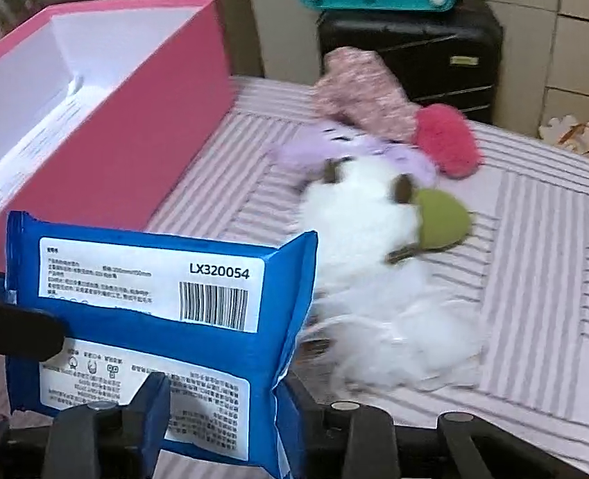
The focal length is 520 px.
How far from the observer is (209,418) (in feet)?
0.508

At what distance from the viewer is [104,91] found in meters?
0.502

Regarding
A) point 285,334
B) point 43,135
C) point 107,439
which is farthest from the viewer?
point 43,135

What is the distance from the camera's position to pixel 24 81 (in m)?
0.443

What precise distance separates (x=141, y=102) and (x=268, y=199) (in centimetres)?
11.5

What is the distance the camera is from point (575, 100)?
1.040 metres

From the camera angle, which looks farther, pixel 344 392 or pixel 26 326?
pixel 344 392

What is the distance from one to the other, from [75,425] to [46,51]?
482mm

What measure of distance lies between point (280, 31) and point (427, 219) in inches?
38.03

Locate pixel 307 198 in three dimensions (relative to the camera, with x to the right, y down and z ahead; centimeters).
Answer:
(0.8, -2.4, 30.1)

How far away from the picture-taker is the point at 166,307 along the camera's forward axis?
0.520ft

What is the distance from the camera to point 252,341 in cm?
15.1

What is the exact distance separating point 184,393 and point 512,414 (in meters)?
0.186

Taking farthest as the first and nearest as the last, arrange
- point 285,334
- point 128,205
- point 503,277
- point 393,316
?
point 128,205 → point 503,277 → point 393,316 → point 285,334

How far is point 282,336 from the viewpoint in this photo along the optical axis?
14.9 cm

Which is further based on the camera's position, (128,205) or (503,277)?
(128,205)

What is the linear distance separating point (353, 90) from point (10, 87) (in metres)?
0.322

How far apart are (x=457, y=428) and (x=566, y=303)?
0.793 ft

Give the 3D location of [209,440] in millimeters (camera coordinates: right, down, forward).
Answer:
(-26, 64, 155)

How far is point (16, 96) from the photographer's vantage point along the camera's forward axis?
43.7cm

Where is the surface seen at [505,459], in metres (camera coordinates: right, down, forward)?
(0.042, 0.041, 0.087)

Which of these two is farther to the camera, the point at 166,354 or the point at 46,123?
the point at 46,123

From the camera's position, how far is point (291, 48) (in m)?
1.175
